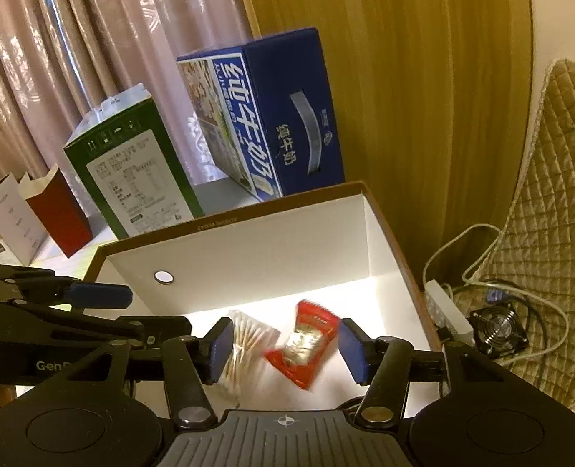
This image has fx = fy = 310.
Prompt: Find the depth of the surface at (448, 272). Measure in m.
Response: 0.689

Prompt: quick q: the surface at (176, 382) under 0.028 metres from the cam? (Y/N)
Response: N

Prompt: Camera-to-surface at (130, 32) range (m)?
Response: 0.966

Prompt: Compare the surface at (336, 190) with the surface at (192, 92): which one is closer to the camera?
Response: surface at (336, 190)

